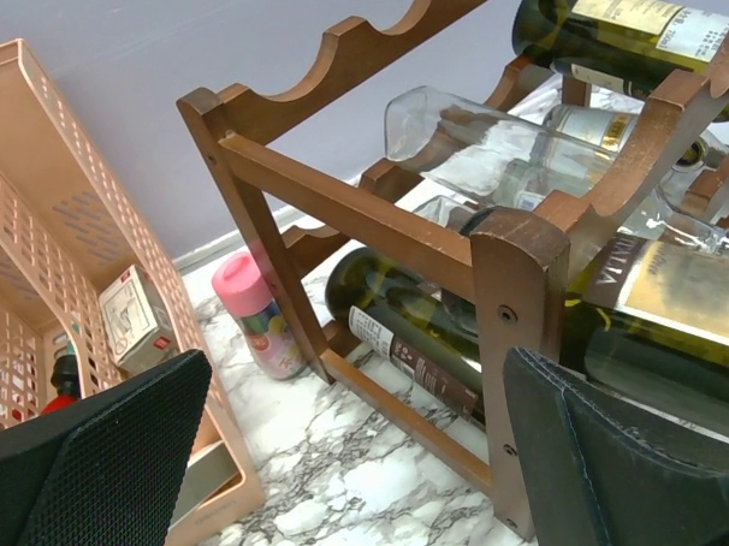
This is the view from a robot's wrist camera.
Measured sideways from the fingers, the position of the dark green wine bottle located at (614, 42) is 20.5 centimeters to the right.
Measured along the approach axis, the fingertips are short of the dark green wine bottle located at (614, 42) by 35.4 centimeters.
